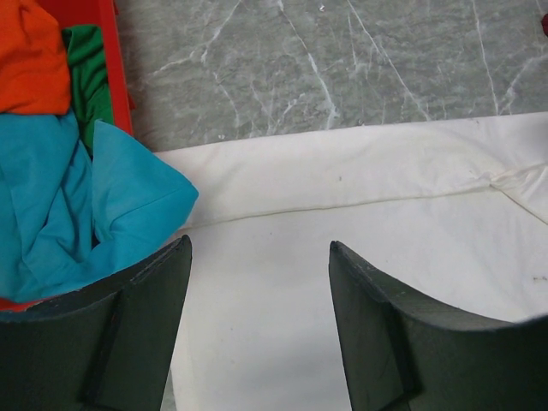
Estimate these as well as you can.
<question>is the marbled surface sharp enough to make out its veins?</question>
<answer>yes, veins are clearly visible</answer>
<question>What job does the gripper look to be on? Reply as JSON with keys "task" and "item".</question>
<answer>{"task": "handling or folding laundry", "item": "white cloth"}</answer>
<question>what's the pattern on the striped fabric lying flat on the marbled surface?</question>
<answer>no stripes, it's plain white</answer>
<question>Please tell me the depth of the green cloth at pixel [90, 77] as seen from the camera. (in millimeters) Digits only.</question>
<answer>370</answer>
